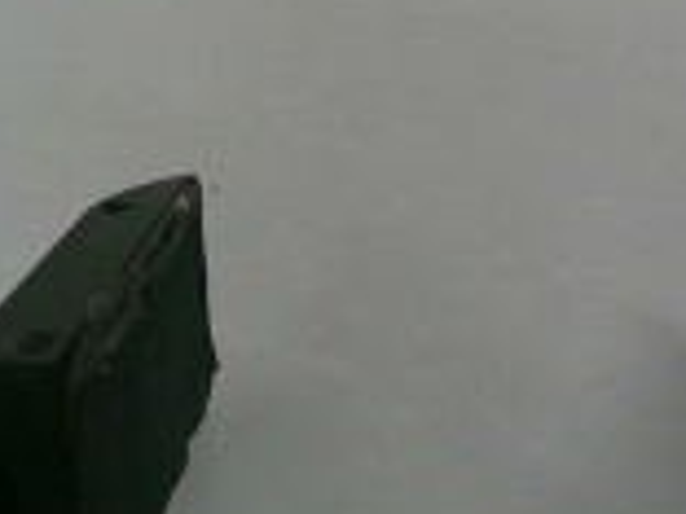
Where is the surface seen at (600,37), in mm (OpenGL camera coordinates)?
(39, 34, -141)

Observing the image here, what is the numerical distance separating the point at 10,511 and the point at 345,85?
85mm

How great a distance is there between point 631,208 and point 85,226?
75mm

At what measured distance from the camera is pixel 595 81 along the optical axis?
0.14 meters

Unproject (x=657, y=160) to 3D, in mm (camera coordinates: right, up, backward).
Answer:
(44, 14, -131)

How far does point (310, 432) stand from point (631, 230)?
0.05 metres

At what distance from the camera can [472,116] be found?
0.443ft

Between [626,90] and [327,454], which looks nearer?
[327,454]

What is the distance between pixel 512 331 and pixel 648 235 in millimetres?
24

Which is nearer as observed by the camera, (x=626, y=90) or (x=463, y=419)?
(x=463, y=419)

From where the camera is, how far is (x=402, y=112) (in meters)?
0.14

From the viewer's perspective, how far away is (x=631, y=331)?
0.12m

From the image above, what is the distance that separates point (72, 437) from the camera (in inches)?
2.63

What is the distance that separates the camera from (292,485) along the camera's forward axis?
0.366 feet

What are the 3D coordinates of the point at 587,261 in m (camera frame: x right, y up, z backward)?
(0.032, -0.001, -0.124)

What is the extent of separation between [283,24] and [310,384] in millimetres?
58

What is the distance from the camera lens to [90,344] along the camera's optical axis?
0.07 metres

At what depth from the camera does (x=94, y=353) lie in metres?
0.07

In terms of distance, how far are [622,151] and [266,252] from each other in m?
0.05

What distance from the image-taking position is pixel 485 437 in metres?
0.11

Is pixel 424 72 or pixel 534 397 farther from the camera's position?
pixel 424 72
